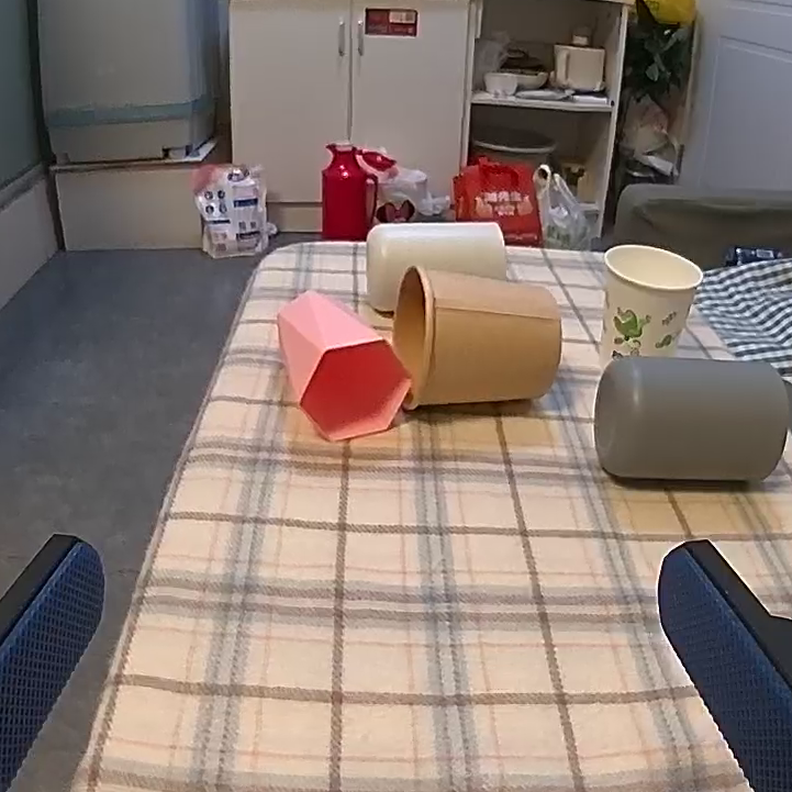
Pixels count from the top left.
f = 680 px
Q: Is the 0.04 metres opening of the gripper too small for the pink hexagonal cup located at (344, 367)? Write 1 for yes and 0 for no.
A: 1
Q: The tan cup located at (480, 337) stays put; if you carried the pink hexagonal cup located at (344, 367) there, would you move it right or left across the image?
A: Right.
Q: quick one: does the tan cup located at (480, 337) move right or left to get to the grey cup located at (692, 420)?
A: Right.
